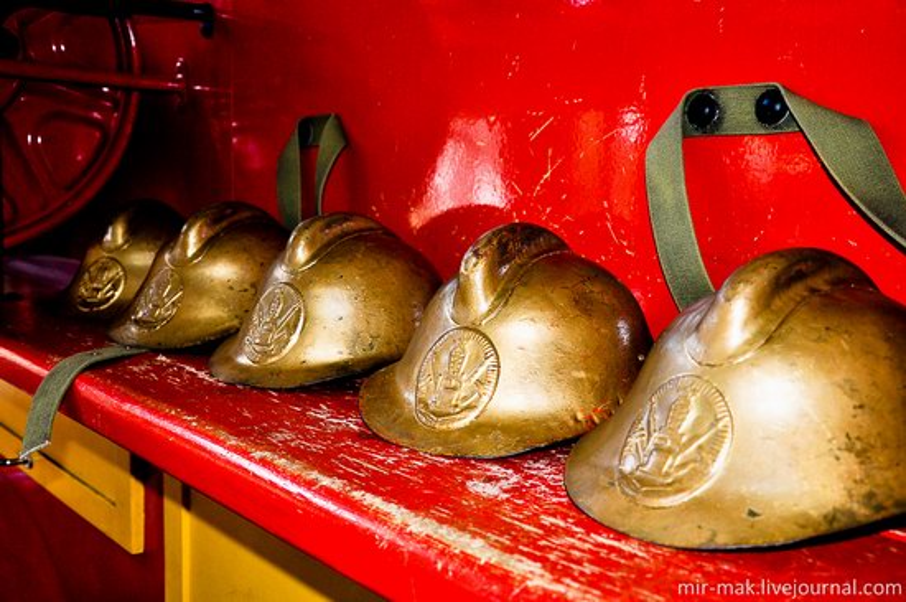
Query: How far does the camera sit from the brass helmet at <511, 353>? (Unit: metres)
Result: Approximately 1.280 metres.
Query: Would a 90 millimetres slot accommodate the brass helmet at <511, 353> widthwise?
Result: No.
